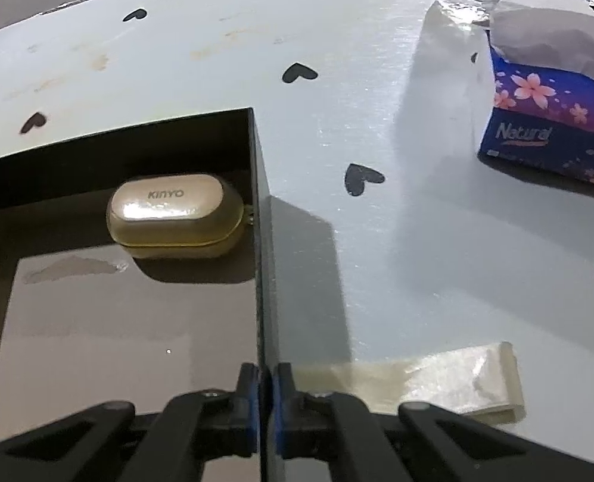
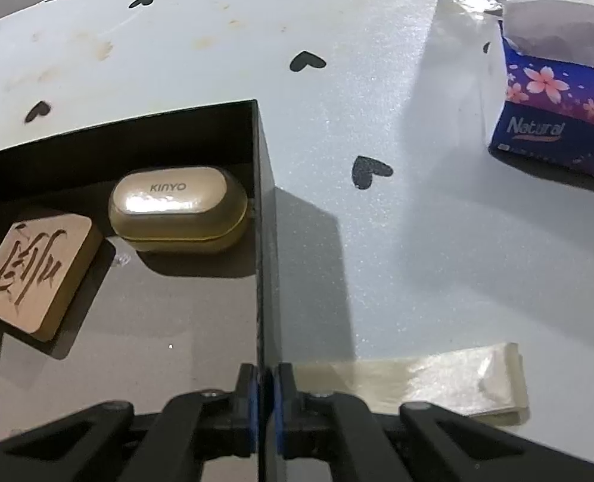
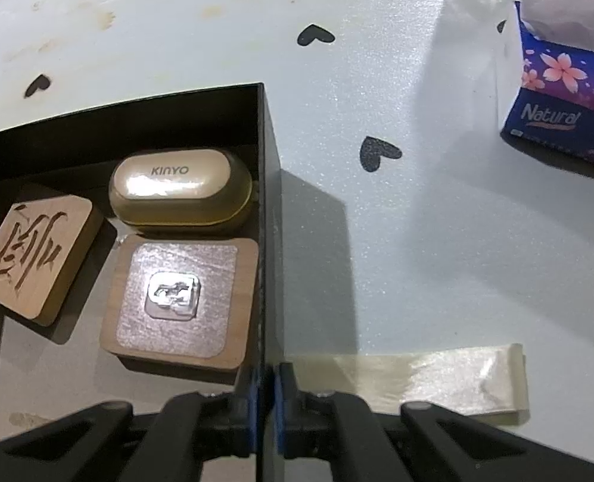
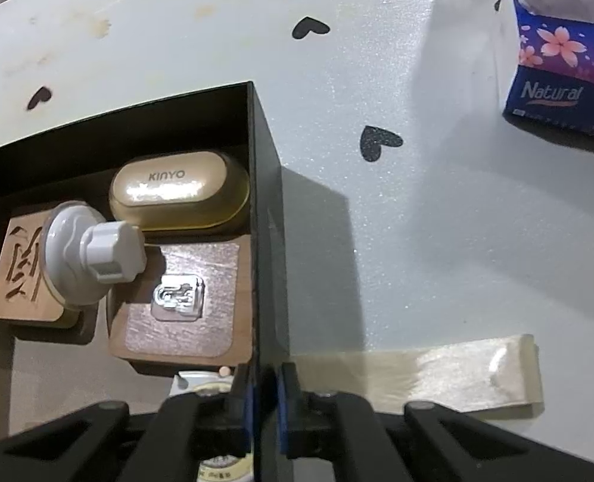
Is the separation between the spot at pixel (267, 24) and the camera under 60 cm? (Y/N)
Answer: Y.
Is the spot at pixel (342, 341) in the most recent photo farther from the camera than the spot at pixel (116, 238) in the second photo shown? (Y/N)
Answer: N.
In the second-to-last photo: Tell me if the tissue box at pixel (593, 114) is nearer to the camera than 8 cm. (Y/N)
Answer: N.
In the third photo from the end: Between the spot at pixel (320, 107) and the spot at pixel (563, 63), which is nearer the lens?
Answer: The spot at pixel (563, 63).
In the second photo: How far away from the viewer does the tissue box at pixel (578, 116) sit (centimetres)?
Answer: 20.4 cm.
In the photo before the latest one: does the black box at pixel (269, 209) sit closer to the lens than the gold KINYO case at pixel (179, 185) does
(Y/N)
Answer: Y.
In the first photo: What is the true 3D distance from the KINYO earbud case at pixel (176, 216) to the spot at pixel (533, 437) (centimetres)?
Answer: 20.5 cm.
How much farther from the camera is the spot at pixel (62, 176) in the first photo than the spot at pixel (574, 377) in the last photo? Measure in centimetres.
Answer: 5.3 cm.
